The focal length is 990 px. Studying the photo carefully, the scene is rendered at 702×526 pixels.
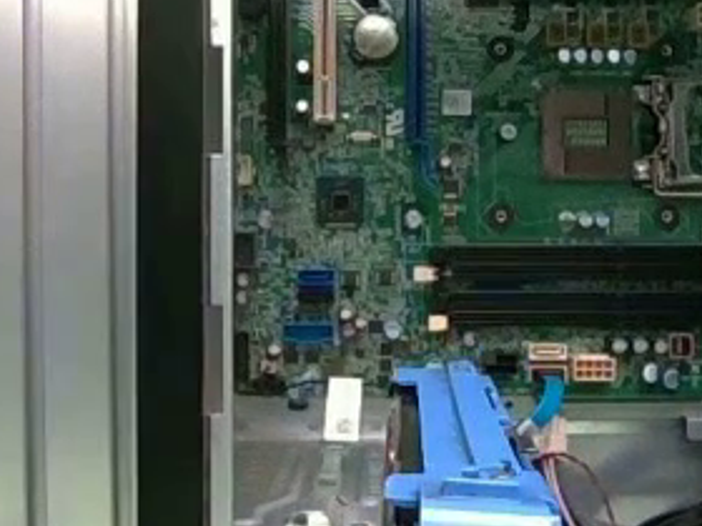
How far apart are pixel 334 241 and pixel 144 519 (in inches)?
7.10

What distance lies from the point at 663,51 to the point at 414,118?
0.116 meters

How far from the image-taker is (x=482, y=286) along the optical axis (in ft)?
1.434

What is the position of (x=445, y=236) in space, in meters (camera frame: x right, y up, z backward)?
(0.042, 0.012, -0.440)

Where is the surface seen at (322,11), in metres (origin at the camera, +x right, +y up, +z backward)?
(-0.012, 0.110, -0.428)

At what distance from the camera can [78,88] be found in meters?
0.460

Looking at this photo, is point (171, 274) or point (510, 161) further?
point (510, 161)

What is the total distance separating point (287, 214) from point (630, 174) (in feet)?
0.504

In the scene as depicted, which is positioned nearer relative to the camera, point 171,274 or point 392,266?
point 171,274

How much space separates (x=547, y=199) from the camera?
439mm

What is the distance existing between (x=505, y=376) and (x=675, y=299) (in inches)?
3.28

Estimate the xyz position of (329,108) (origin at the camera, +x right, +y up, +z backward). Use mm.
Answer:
(-9, 67, -427)

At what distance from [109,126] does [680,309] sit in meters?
0.272

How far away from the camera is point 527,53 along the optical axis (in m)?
0.437

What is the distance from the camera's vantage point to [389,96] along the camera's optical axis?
43.8 cm

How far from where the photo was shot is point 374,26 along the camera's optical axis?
0.431 metres

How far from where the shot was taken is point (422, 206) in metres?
0.440

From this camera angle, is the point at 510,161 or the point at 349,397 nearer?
the point at 349,397

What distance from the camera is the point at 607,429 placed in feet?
1.482

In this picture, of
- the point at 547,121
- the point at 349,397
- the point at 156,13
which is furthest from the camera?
the point at 547,121

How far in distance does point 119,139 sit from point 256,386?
13.1cm

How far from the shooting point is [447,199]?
1.442 ft

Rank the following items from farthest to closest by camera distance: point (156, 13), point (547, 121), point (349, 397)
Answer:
point (547, 121) → point (349, 397) → point (156, 13)
